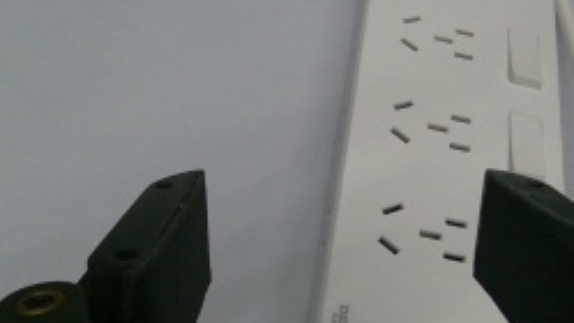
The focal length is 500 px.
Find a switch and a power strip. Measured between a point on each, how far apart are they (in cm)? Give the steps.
Switch: at (524, 40), depth ≈ 21.2 cm
Power strip: at (452, 116), depth ≈ 19.5 cm
Gap in the image plane ≈ 5.0 cm
Depth gap = 21.2 − 19.5 = 1.7 cm
Total distance = √(gap in the image plane² + depth gap²) = √(5.0² + 1.7²) = 5.3 cm
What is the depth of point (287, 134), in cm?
21.0
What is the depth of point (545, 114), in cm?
19.9
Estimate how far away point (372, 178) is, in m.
0.180
